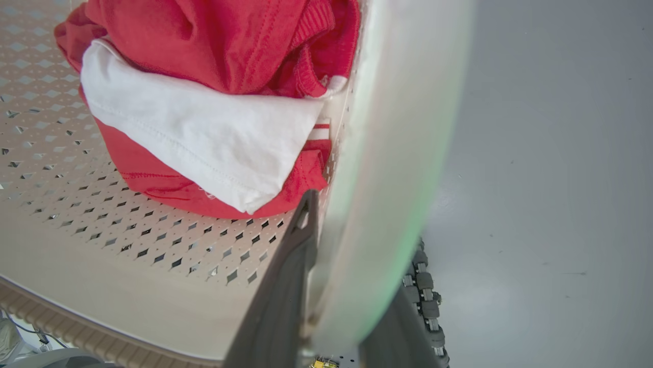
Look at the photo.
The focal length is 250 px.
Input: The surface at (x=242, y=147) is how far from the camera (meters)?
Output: 0.163 m
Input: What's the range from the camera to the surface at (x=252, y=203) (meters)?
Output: 0.168 m
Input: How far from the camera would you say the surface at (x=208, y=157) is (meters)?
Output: 0.161 m
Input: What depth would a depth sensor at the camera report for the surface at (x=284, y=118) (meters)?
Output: 0.164 m
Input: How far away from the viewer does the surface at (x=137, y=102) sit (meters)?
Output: 0.156 m
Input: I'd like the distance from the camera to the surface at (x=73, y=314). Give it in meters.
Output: 0.169 m
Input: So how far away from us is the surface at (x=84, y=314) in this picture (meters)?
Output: 0.170 m
